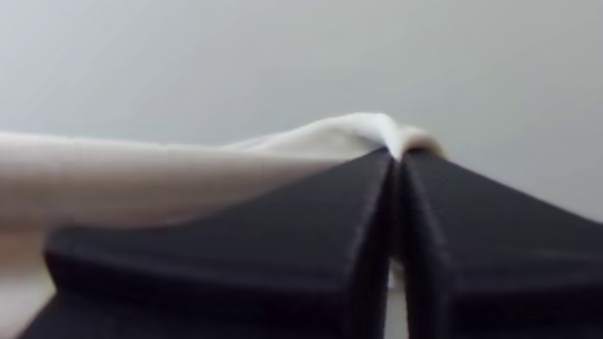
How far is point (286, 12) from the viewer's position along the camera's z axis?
412mm

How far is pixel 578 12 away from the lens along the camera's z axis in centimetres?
44.1

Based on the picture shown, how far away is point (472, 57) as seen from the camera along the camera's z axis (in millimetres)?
430

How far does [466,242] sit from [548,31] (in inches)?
18.51

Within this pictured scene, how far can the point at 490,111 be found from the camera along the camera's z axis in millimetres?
430

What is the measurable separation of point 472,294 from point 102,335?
0.033 meters

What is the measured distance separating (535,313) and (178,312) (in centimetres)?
3.1

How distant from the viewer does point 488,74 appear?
0.431 metres

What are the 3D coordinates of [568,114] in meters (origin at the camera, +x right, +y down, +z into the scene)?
(0.259, -0.045, 0.439)

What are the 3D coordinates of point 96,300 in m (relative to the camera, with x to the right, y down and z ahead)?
(-0.021, 0.015, 0.048)

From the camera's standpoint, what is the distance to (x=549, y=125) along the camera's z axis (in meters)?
0.437

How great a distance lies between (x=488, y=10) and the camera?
432 millimetres

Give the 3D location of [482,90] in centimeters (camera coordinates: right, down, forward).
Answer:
(16.4, -6.9, 43.0)

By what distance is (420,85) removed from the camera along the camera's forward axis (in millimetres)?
423

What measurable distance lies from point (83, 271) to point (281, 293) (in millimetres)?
20

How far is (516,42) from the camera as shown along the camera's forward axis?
0.434 meters
